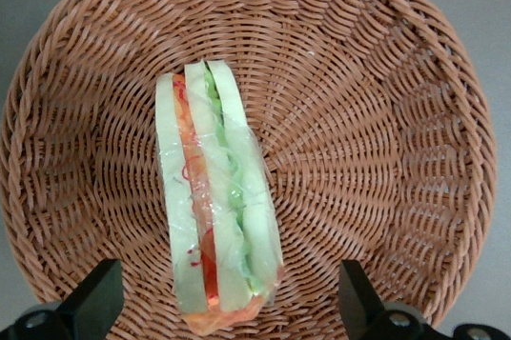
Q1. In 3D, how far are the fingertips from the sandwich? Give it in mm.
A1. Right now, the sandwich is 30 millimetres from the gripper tips.

